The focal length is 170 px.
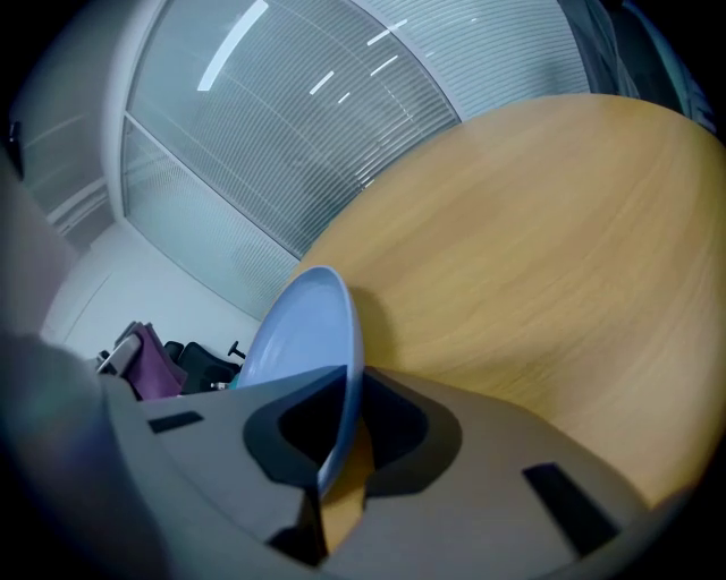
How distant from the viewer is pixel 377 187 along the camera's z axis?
496mm

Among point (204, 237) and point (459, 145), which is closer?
point (459, 145)

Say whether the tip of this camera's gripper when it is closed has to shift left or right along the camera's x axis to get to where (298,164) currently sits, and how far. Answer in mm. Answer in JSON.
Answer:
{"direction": "left", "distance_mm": 272}

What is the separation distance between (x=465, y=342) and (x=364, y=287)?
0.422ft

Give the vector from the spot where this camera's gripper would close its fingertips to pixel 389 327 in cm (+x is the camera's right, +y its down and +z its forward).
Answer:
(3.1, -1.7, 3.1)

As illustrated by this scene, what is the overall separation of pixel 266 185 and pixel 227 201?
294 millimetres

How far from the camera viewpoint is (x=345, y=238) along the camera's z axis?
1.240 feet

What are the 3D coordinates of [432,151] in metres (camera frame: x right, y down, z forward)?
(0.187, -0.348, 0.360)

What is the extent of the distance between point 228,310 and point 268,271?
2.972ft

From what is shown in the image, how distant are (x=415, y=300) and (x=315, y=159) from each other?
2.580ft

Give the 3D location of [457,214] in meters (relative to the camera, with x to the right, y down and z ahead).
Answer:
(0.100, -0.072, 0.157)

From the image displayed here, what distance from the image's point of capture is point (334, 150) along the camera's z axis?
603 mm

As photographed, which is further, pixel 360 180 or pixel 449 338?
pixel 360 180

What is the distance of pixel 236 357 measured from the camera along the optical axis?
1497mm

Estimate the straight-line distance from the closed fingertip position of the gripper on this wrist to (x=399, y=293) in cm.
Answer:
7.7

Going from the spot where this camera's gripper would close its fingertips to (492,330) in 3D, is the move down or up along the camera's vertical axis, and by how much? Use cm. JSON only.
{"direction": "up", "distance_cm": 2.7}

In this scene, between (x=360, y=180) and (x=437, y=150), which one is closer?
(x=437, y=150)

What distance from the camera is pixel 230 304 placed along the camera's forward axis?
156.2 centimetres

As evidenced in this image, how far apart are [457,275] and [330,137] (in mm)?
770

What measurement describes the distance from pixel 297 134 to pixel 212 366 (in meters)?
1.951

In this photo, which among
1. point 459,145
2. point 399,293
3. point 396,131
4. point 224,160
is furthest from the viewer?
point 224,160

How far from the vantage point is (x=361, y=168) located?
655 mm

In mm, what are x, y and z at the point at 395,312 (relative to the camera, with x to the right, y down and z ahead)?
(29, 24, 143)

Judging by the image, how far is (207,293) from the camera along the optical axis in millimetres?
1400

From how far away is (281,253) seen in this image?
1.030m

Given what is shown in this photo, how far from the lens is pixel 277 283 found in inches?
49.32

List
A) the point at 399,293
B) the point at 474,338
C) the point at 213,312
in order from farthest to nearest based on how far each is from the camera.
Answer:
the point at 213,312
the point at 399,293
the point at 474,338
